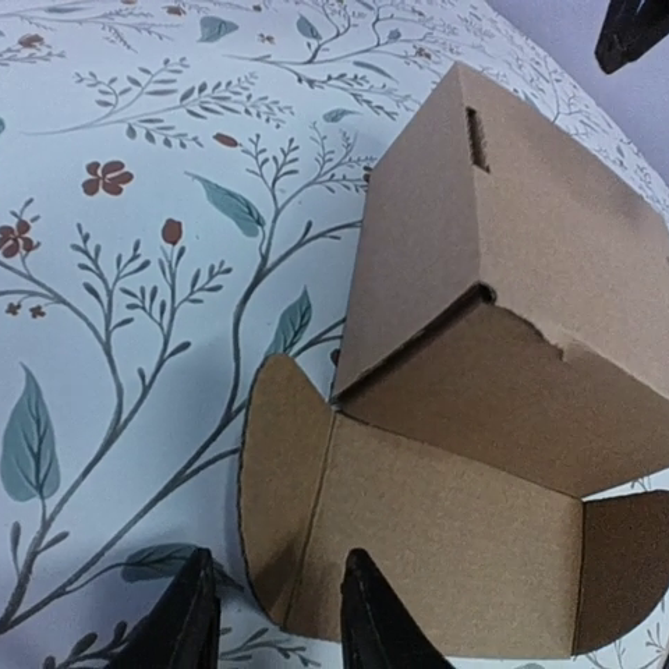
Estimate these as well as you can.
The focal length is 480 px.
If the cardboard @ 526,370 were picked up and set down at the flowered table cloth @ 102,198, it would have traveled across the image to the left.
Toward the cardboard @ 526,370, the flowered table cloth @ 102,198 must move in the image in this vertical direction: down.
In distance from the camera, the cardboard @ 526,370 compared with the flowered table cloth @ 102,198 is closer.
